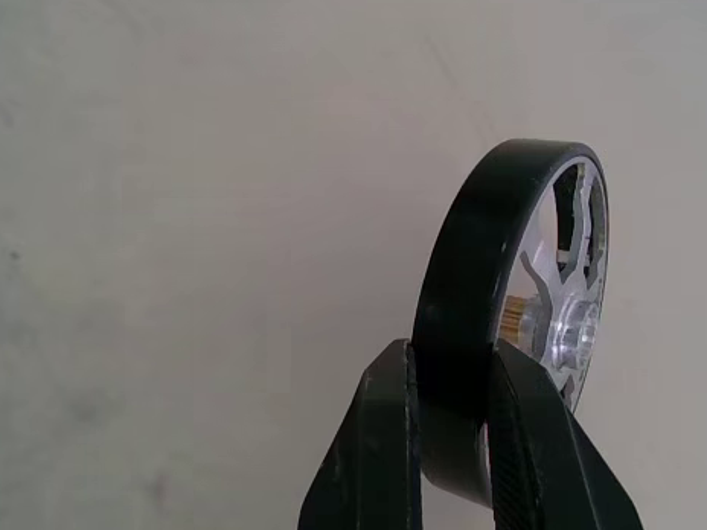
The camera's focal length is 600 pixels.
Q1. Which is nearer to us in this shot, point 566,370 or point 544,407?
A1. Point 544,407.

Q2. Which is nearer to us in this shot, point 47,361 or point 584,501?
A2. Point 584,501.

Q3. Which is nearer to us in this shot, point 406,422 or point 602,261?
A3. Point 406,422.

